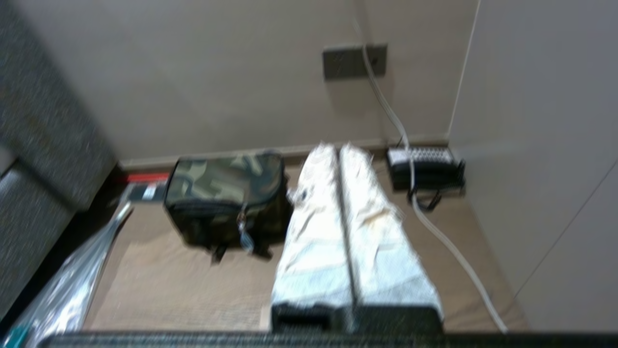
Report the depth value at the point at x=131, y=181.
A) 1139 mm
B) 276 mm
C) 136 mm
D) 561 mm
A
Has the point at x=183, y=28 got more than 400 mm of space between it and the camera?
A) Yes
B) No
A
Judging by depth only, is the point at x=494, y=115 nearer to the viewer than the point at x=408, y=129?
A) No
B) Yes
B
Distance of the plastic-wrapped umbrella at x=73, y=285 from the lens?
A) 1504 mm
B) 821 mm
B
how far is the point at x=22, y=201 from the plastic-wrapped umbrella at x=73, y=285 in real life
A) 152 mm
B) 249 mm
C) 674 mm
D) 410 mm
B
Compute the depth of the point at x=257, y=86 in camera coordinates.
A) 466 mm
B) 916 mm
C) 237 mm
B
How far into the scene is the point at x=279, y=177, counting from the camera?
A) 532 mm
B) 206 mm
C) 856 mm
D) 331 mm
C
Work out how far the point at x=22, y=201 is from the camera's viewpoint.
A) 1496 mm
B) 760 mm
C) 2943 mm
B
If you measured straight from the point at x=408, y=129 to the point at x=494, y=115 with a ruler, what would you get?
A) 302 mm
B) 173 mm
A
